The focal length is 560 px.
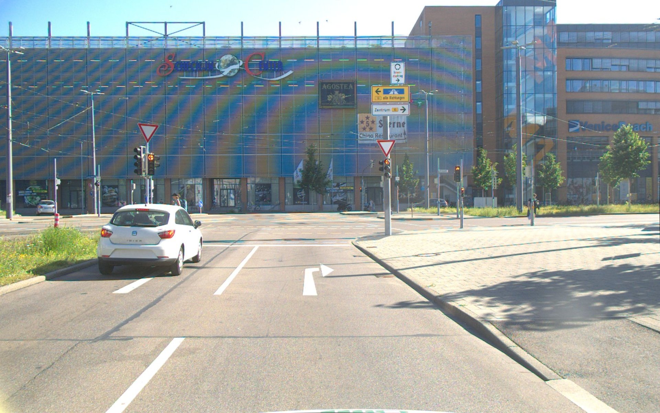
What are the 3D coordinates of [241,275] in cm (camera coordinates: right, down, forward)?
(-203, 149, 1198)

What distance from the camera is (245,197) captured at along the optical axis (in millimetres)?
78715

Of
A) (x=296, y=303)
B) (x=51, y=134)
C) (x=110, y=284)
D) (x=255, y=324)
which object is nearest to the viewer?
(x=255, y=324)

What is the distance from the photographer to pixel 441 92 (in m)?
79.0

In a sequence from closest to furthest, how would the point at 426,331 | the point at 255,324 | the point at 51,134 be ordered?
the point at 426,331
the point at 255,324
the point at 51,134

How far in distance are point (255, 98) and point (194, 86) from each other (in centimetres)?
860

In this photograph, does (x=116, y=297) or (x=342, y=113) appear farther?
(x=342, y=113)

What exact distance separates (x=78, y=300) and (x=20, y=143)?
79.4 m

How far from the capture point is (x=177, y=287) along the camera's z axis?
10.3 meters

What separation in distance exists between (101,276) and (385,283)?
5.80 m

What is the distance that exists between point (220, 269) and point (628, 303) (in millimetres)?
8485

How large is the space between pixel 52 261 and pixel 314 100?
6784 centimetres

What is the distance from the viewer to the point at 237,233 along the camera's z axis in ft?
84.2

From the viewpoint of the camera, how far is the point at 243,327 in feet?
23.1

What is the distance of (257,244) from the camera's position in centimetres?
2009

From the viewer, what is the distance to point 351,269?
517 inches

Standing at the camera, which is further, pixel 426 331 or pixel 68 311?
pixel 68 311

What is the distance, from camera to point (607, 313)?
7.36m

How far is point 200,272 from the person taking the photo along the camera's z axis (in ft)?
41.1

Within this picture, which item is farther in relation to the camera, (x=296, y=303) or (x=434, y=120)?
(x=434, y=120)

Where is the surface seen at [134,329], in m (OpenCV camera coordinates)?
(-2.50, 1.50, 6.92)

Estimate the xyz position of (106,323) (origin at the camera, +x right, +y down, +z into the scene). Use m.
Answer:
(-3.00, 1.50, 7.25)

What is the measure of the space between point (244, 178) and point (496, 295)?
71748 mm
